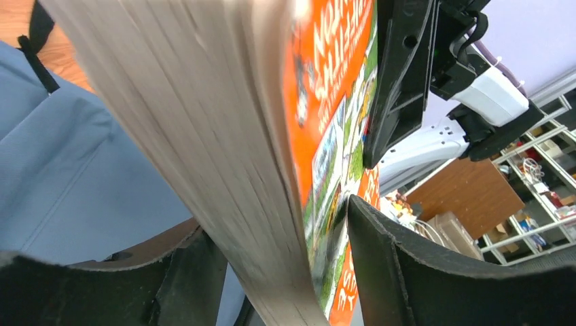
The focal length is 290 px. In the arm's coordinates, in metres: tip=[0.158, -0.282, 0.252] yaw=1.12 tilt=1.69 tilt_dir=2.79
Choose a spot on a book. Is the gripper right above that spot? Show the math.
Book: pixel (233, 81)
Spot straight below the gripper: (290, 200)
Error right in the picture ≈ -0.066 m
Error up in the picture ≈ -0.051 m (as if seen from straight overhead; perspective puts the point's pixel above the landing spot)
Picture right, in the arm's axes = (cos(yaw), sin(yaw)) = (cos(1.12), sin(1.12)) = (0.436, 0.900)
Picture up, in the arm's axes = (-sin(yaw), cos(yaw)) = (-0.900, 0.436)
Move = error right * picture right + error up * picture up = -0.066 * (0.436, 0.900) + (-0.051) * (-0.900, 0.436) = (0.017, -0.082) m
Target = tip + move = (0.158, -0.282) + (0.017, -0.082) = (0.175, -0.364) m
Length of the move = sqrt(0.017^2 + (-0.082)^2) = 0.084 m
Lined up (within 0.02 m)? 0.084 >= 0.02, so no
